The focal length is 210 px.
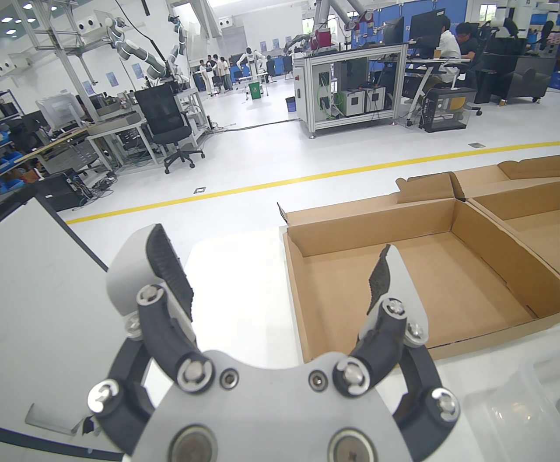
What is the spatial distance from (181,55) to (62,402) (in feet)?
16.726

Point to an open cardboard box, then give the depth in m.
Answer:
[438, 280], 0.315 m

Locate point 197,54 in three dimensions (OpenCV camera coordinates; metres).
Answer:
(-1.844, -4.367, 4.868)

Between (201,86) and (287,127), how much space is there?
3817mm

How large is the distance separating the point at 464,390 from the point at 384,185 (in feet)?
6.000

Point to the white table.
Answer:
(237,280)

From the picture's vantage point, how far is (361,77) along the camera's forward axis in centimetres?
294.9

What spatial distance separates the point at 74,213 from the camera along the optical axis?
2460 millimetres

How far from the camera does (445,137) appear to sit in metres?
2.289

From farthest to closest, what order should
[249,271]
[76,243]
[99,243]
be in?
1. [99,243]
2. [76,243]
3. [249,271]

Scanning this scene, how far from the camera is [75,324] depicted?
1.343ft

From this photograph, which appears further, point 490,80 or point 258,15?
point 258,15

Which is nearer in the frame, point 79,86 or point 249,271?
point 249,271

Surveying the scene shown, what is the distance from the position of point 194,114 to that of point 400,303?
4257 millimetres

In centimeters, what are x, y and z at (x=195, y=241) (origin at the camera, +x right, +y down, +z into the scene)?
(-61.5, 6.1, 164.4)

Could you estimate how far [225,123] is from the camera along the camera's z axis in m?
4.280

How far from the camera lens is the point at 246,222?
1718 millimetres

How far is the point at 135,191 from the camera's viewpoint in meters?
2.605

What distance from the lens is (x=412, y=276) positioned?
13.00 inches
